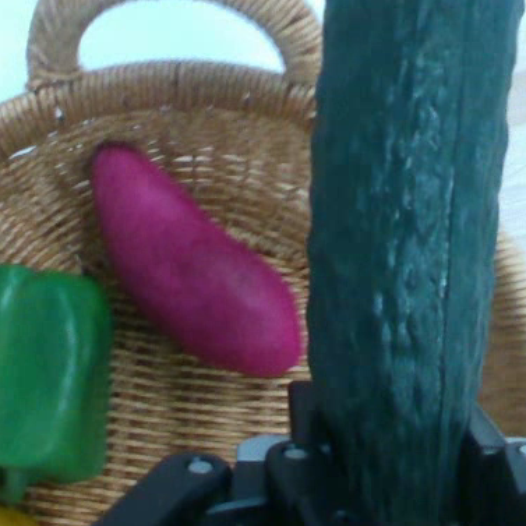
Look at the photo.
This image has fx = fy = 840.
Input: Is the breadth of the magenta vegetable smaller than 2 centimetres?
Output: No
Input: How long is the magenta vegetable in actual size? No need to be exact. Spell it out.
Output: Eleven centimetres
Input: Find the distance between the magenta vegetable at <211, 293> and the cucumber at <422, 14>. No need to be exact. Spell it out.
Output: Nineteen centimetres
